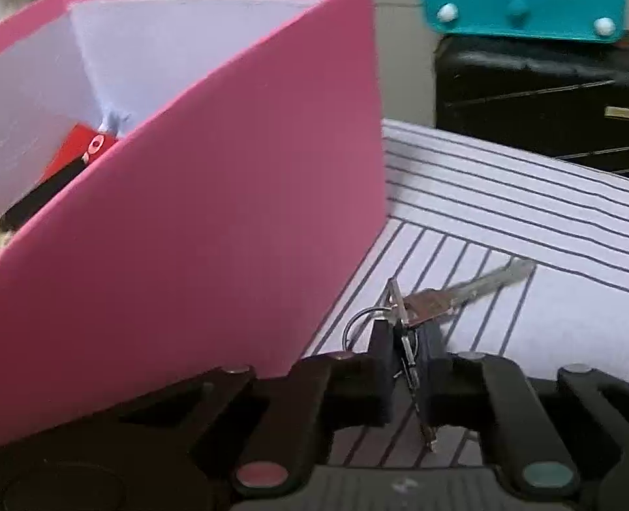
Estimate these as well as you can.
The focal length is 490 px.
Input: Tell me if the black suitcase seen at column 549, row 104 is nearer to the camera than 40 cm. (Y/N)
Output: N
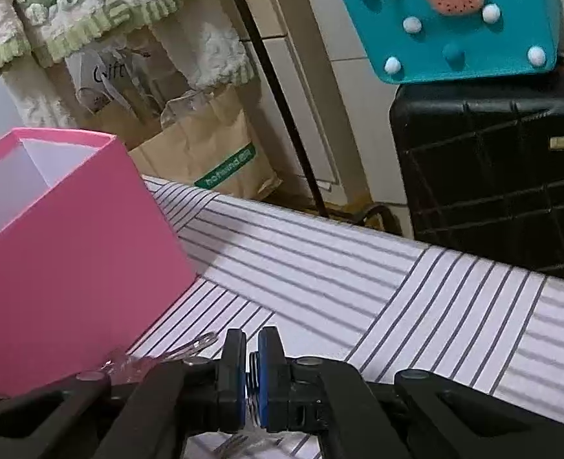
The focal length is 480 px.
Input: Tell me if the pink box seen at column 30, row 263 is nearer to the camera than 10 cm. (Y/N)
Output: N
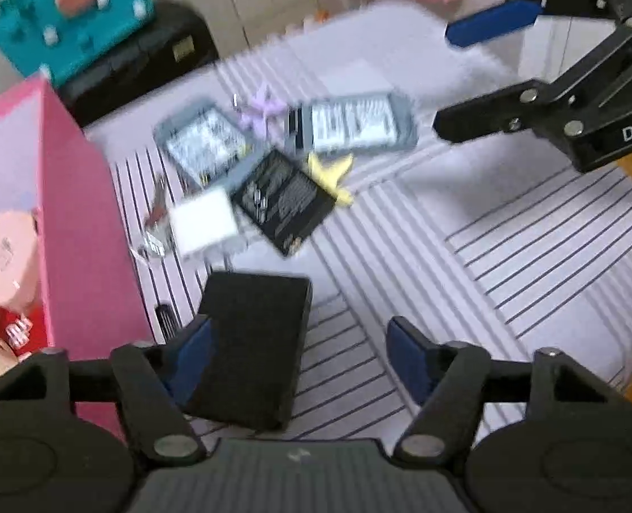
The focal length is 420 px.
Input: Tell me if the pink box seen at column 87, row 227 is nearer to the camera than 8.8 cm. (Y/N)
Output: N
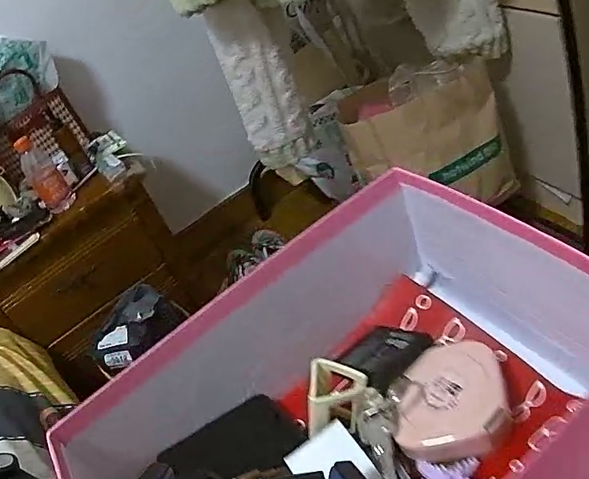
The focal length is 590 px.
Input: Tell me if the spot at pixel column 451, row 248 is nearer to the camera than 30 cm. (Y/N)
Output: N
